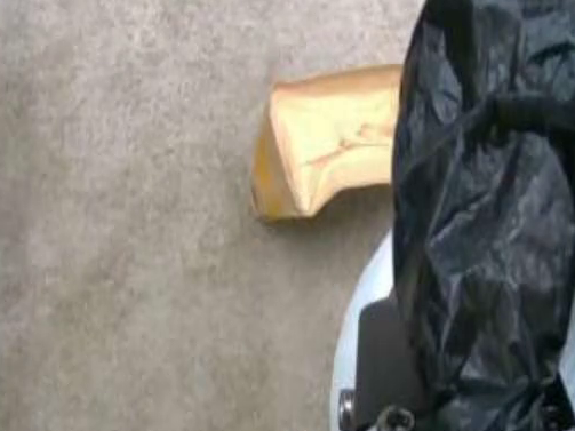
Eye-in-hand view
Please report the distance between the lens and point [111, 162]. 54.0 centimeters
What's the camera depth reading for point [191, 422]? 46.7 centimeters
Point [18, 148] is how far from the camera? 54.1 centimeters
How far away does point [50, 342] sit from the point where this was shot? 48.7 centimeters
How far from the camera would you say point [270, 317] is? 49.7 centimeters
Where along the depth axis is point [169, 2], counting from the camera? 59.7 centimeters
